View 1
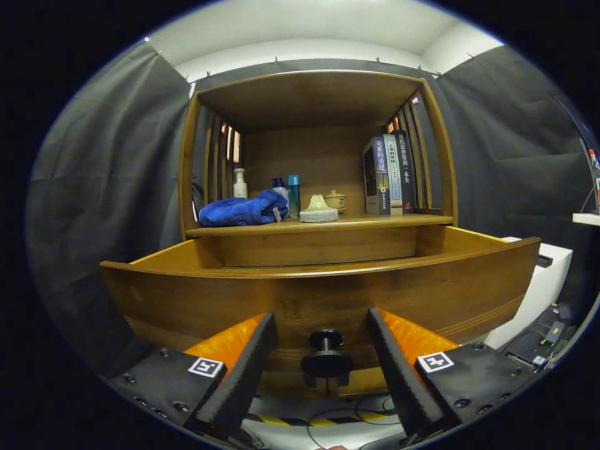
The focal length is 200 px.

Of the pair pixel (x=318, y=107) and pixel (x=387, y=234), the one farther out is pixel (x=318, y=107).
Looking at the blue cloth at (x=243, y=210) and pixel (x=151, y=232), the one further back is pixel (x=151, y=232).
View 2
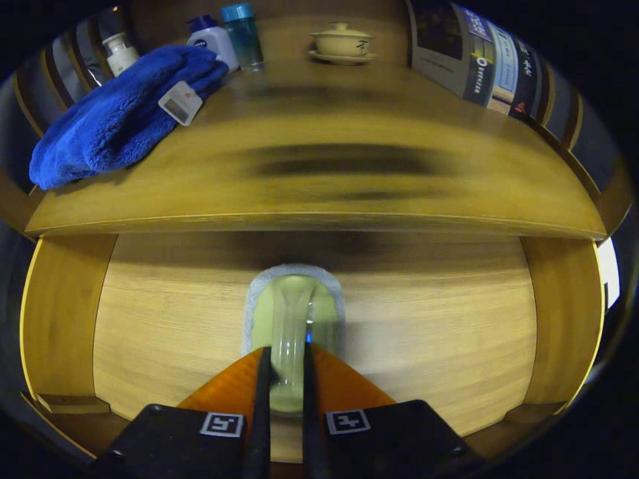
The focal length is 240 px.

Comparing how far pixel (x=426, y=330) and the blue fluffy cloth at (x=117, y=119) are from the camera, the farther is pixel (x=426, y=330).
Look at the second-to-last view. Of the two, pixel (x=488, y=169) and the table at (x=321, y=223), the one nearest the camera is the table at (x=321, y=223).
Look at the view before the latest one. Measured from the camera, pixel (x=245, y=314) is 14.8 cm away.
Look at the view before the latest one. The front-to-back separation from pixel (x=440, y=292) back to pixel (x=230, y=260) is 34.5 cm.
